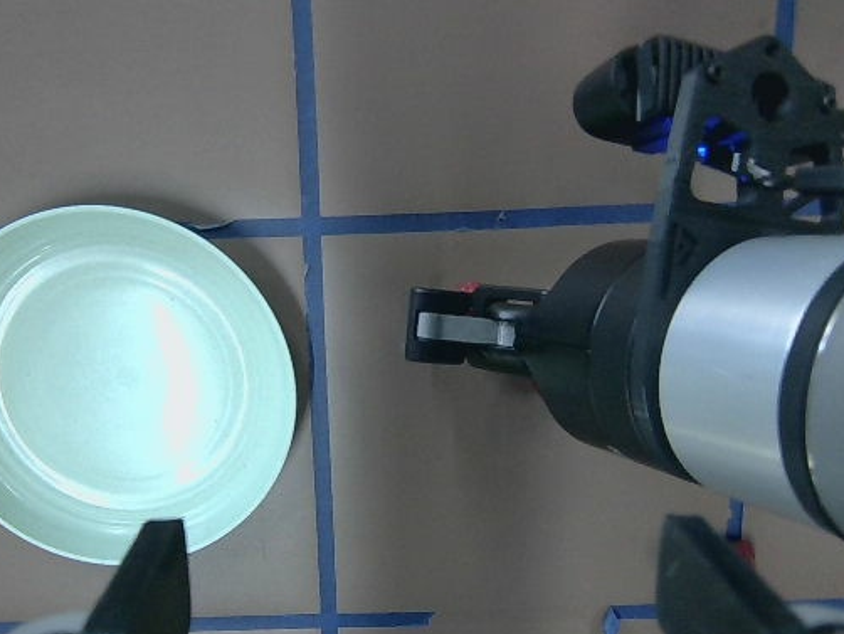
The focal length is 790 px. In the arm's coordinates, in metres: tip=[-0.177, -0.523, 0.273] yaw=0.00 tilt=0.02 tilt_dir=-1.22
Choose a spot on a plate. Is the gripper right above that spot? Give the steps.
Plate: at (110, 382)
Spot straight below the gripper: (393, 306)
Error right in the image ≈ -0.155 m
Error up in the image ≈ -0.040 m
Image right, in the arm's axes = (cos(yaw), sin(yaw)) = (cos(0.00), sin(0.00)) = (1.000, 0.000)
Image up, in the arm's axes = (-sin(yaw), cos(yaw)) = (0.000, 1.000)
Move = error right * image right + error up * image up = -0.155 * (1.000, 0.000) + (-0.040) * (0.000, 1.000) = (-0.155, -0.040) m
Goal = tip + move = (-0.177, -0.523) + (-0.155, -0.040) = (-0.332, -0.563) m
Distance to move = sqrt((-0.155)^2 + (-0.040)^2) = 0.160 m
Lined up (within 0.02 m)? 0.160 >= 0.02, so no
